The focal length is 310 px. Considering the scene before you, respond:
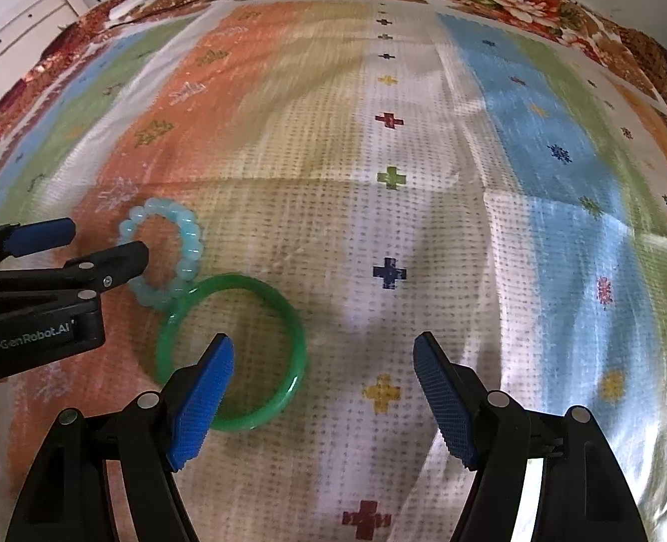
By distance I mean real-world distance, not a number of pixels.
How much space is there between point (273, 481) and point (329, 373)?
5.4cm

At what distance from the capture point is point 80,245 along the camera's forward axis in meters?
0.158

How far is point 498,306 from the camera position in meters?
0.131

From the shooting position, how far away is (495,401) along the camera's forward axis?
0.233ft

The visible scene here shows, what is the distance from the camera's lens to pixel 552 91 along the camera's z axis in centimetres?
23.3

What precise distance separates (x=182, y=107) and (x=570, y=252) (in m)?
0.311

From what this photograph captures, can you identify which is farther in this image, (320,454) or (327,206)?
(327,206)

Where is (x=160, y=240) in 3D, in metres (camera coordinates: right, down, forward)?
(-0.099, -0.017, 0.156)

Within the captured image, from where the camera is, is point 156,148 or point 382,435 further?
point 156,148

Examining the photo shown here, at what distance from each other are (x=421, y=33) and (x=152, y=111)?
0.310 m

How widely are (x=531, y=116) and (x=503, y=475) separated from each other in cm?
27.3

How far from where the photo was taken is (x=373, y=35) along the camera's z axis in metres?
0.267

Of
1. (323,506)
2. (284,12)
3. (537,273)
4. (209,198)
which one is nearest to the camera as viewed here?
(323,506)

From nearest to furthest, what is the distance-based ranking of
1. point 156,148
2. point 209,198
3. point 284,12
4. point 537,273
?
point 537,273, point 209,198, point 156,148, point 284,12

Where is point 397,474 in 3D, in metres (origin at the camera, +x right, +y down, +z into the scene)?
(0.026, 0.083, 0.104)

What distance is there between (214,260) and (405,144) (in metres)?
0.134

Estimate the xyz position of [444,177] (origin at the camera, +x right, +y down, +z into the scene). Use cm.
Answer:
(6.5, -5.5, 16.7)

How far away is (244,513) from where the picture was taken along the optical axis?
97mm

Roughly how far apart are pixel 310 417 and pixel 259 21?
443 millimetres

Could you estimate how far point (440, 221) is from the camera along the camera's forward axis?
0.154 m

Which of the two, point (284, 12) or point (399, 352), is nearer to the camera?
point (399, 352)

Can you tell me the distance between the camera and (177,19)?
35.9 cm

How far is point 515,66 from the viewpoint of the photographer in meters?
0.251
